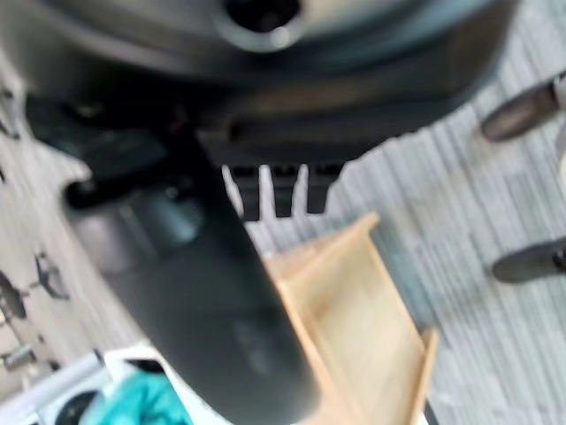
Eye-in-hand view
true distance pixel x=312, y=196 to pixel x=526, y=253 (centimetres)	60.1
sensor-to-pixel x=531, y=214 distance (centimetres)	50.7
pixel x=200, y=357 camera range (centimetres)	8.0
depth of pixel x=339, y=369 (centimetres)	40.8
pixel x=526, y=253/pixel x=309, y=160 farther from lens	pixel x=526, y=253
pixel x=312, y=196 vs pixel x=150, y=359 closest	pixel x=312, y=196
